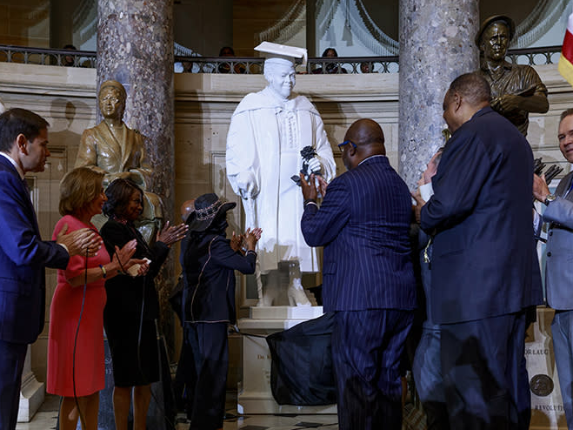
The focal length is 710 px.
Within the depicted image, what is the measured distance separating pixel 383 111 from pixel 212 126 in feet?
6.46

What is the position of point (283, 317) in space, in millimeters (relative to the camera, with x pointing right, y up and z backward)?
(-29, -862, -5965)

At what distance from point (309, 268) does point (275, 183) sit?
0.81m

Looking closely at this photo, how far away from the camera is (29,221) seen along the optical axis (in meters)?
2.99

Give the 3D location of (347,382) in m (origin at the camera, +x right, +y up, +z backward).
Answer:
(0.29, -0.80, -3.37)

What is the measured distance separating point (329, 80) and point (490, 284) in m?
5.47

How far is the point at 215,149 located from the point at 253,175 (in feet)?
6.43

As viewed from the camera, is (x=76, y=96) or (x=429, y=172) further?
(x=76, y=96)

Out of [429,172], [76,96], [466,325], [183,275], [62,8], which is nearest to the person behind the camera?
[466,325]

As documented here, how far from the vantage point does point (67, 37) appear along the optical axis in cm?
1105

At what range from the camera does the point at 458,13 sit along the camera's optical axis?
270 inches

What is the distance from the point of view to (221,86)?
796 cm

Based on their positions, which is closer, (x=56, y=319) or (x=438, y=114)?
(x=56, y=319)

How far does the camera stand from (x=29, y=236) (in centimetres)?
286

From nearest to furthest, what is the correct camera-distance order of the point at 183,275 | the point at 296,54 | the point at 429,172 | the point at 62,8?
the point at 429,172 → the point at 183,275 → the point at 296,54 → the point at 62,8

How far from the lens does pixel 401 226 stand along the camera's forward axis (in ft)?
11.4

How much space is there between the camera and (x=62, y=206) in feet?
11.2

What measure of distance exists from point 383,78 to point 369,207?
490 centimetres

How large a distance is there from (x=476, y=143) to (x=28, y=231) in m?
1.86

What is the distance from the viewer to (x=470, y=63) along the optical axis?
22.5 ft

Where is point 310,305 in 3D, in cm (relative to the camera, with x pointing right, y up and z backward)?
(21, -78, -608)

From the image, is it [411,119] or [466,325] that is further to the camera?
[411,119]

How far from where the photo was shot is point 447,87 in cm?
677
